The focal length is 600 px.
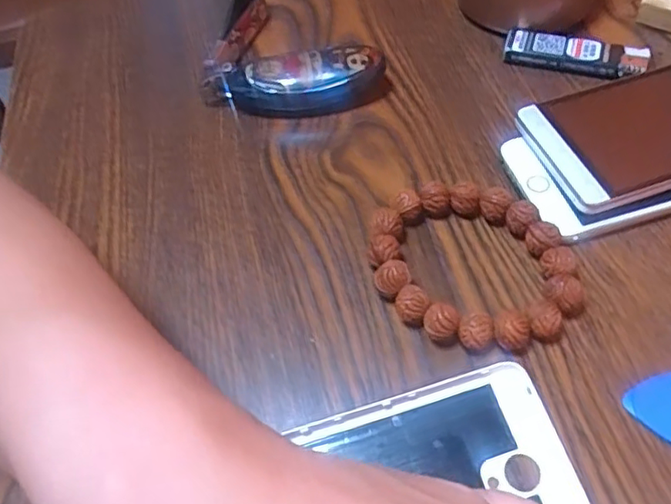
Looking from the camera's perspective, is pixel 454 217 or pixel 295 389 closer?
pixel 295 389

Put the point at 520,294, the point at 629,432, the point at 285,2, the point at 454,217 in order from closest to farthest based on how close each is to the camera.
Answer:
the point at 629,432 → the point at 520,294 → the point at 454,217 → the point at 285,2

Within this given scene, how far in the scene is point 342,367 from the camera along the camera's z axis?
0.245 meters

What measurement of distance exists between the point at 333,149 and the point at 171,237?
0.092m

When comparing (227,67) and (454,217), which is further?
(227,67)

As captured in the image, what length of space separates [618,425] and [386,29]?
26.1cm

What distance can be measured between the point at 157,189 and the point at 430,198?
0.456 ft

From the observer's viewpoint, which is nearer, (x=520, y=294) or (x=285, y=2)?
(x=520, y=294)

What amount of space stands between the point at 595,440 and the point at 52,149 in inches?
11.91

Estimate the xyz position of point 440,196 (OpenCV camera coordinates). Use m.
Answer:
(0.049, -0.026, 0.276)

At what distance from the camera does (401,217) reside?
10.84 inches

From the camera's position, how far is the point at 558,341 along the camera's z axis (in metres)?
0.241

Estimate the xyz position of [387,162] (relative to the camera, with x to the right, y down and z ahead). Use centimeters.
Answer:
(2.7, -4.7, 30.9)

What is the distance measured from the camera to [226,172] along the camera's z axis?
1.038 feet

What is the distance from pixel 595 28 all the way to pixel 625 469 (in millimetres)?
261

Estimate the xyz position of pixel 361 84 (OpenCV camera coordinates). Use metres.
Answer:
(0.015, -0.093, 0.328)

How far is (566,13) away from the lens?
0.347 m

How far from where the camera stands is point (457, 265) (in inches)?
10.55

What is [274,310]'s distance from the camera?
10.43 inches

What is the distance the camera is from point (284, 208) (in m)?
0.300

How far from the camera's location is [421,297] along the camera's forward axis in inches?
9.63

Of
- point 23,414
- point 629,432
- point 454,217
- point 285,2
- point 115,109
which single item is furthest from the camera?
point 285,2

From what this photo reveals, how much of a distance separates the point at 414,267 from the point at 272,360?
0.073 m
